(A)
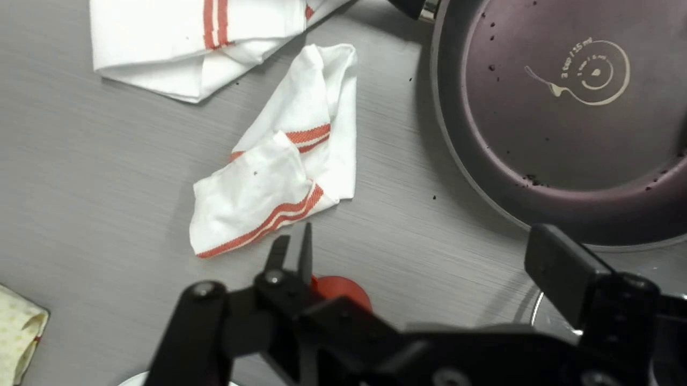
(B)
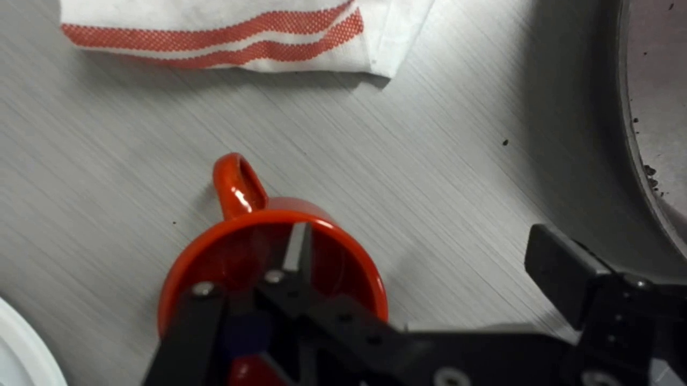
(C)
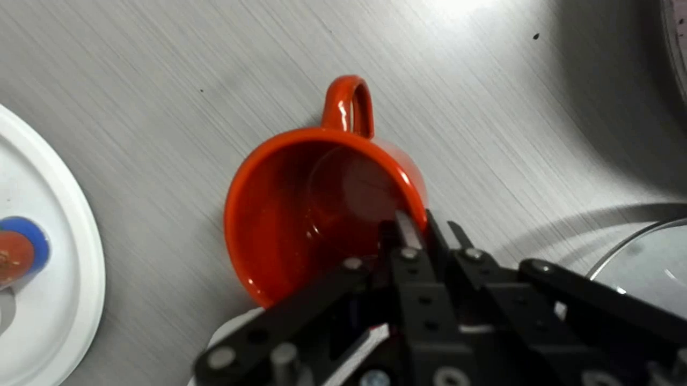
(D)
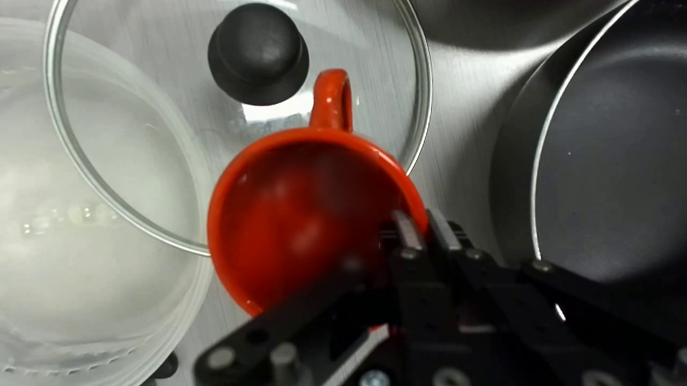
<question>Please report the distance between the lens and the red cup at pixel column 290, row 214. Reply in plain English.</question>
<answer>About 209 mm.</answer>
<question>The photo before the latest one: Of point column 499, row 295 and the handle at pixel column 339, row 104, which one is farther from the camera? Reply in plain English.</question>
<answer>The handle at pixel column 339, row 104 is more distant.</answer>
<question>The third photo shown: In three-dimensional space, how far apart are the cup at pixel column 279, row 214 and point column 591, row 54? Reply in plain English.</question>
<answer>roughly 208 mm</answer>
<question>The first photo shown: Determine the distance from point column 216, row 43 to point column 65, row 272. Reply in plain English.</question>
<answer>My estimate is 312 mm.</answer>
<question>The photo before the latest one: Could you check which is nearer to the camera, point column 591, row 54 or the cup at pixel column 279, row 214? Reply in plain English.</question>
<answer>The cup at pixel column 279, row 214 is closest.</answer>
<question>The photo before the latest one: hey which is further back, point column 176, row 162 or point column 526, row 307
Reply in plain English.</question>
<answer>Looks like point column 176, row 162.</answer>
